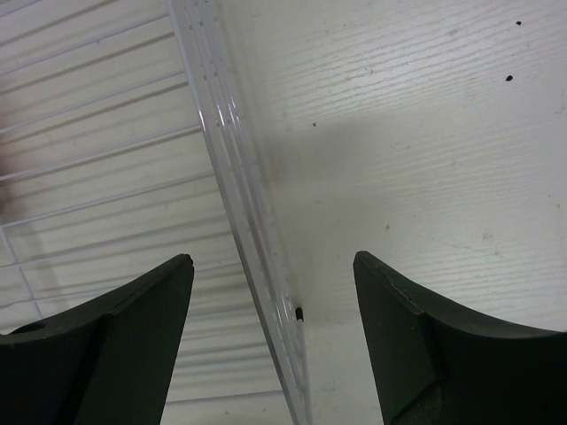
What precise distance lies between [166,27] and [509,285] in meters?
0.273

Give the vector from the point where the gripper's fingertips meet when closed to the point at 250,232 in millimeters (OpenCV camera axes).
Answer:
(-19, -7, 91)

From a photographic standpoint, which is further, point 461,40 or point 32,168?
point 32,168

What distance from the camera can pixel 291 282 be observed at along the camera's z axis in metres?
0.248

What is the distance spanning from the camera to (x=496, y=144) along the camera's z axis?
0.670ft

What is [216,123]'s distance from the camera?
0.743ft

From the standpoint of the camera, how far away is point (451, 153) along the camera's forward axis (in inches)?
8.24

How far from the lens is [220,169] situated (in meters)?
0.234

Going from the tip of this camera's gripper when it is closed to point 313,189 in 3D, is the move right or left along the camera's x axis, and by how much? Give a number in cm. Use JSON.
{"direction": "right", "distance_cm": 2.3}

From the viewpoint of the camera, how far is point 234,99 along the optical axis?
0.726 ft

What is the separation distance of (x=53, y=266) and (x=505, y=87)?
1.112ft

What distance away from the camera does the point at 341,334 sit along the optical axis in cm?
25.2

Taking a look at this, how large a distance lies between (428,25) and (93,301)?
21.1 cm

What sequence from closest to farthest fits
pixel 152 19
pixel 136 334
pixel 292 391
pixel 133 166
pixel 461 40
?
pixel 136 334, pixel 461 40, pixel 152 19, pixel 133 166, pixel 292 391

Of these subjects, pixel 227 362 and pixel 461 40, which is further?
pixel 227 362

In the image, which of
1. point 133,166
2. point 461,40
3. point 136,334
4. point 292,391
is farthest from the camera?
point 292,391

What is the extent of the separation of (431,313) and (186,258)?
9.6cm

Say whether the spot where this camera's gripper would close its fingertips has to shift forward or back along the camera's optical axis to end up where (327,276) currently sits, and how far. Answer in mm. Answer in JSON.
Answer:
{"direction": "forward", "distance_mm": 93}

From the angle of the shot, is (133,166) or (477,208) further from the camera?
(133,166)

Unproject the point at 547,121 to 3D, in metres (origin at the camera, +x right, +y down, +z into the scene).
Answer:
(0.149, -0.053, 0.197)

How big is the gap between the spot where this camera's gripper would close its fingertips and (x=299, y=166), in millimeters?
93

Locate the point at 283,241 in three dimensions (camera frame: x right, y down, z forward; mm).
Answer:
(-2, 18, 241)

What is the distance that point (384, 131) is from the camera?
212 mm

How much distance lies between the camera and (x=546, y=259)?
0.217 m

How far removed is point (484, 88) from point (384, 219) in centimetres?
9.4

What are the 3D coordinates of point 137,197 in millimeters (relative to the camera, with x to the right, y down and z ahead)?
(-105, -12, 249)

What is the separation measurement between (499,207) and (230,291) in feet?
0.614
